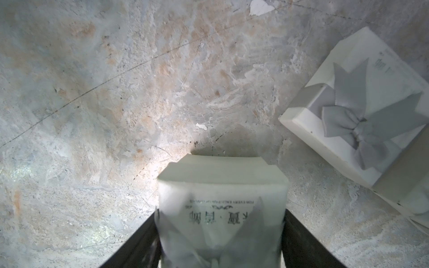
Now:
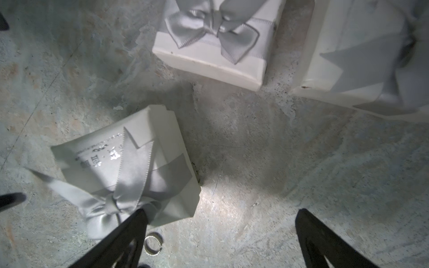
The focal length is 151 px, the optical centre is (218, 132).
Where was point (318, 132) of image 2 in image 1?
[367, 218]
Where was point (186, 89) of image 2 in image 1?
[276, 140]
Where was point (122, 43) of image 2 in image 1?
[230, 68]
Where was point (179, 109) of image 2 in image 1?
[263, 154]
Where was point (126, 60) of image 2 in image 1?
[228, 86]
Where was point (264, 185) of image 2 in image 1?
hidden
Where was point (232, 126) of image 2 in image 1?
[304, 187]
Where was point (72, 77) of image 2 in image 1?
[161, 73]
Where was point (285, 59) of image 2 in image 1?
hidden
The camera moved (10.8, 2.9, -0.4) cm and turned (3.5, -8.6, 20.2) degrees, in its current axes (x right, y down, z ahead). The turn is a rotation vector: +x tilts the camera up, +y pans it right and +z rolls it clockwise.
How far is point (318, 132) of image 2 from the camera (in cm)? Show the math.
In image 1: (367, 218)
Lens distortion: small, but non-square pixels can throw off triangulation
Depth by eye ≈ 12.6 cm
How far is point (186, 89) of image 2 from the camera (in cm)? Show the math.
In image 1: (276, 140)
Lens distortion: small
Corrected for the turn = (276, 140) rotated by (-3.5, 8.6, -20.2) degrees = (304, 124)
Shift in x = 304 - 186 = 118 px
Pixels from centre = 304 - 218 = 86 px
Depth = (focal length · move right - pixels from centre · move ahead) / shift = (151 · 10.8 - 86 · (-0.4)) / 118 = (1630.8 - (-34.4)) / 118 = 1665.2 / 118 = 14.1 cm
